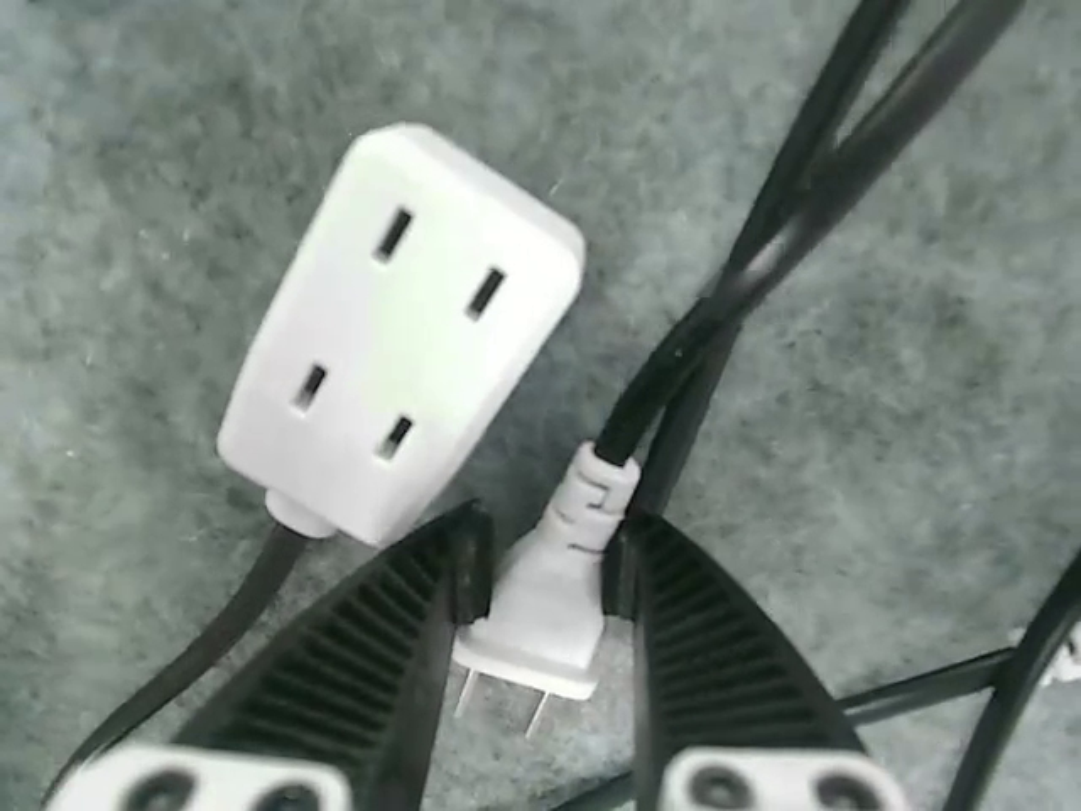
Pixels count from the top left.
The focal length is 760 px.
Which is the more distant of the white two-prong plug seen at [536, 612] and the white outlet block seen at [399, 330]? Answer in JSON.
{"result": "white two-prong plug"}
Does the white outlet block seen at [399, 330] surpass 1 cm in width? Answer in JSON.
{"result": true}
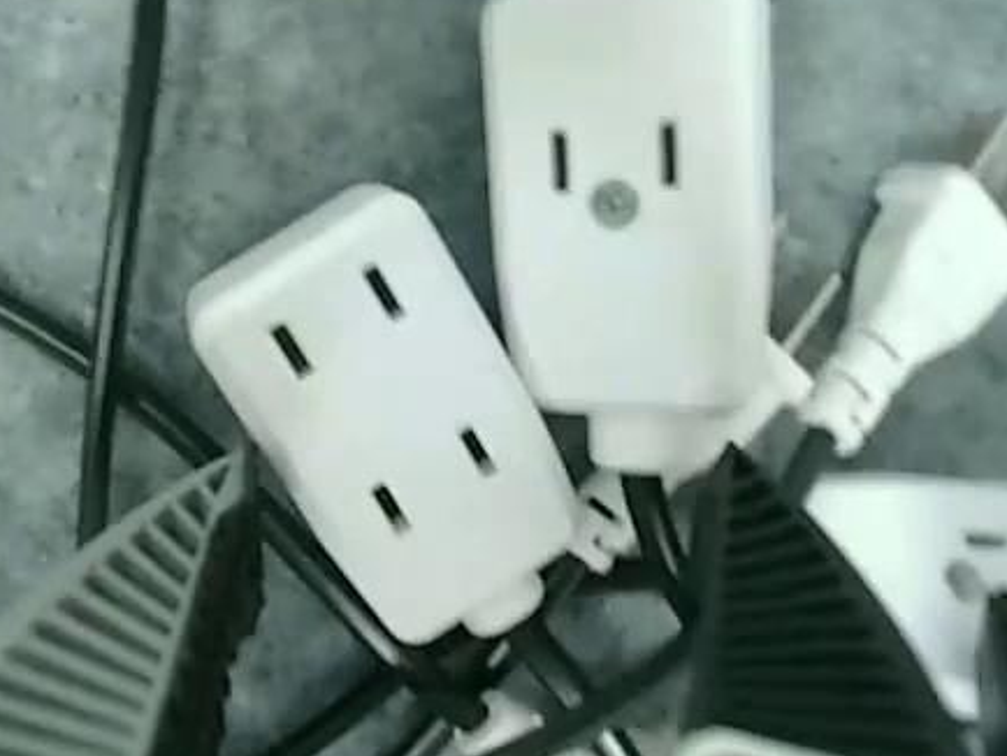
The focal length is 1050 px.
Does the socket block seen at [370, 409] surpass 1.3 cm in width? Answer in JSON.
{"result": true}
